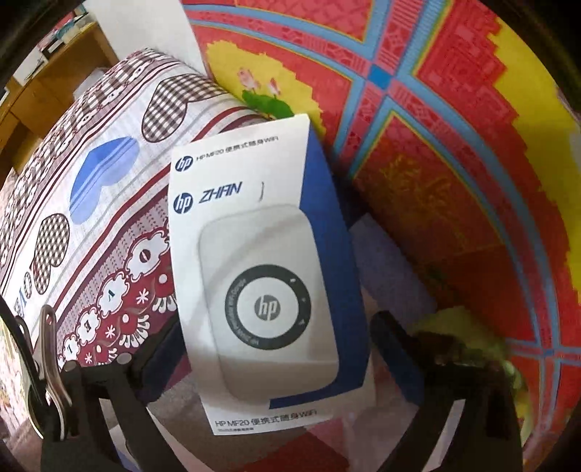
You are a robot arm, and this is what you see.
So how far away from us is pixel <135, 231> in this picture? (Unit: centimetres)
11.7 centimetres
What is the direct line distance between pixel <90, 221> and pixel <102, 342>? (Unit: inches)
3.3 inches
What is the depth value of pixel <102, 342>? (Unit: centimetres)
10.0 centimetres
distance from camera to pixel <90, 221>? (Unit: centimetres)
11.7 centimetres
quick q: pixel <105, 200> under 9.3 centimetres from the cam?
no
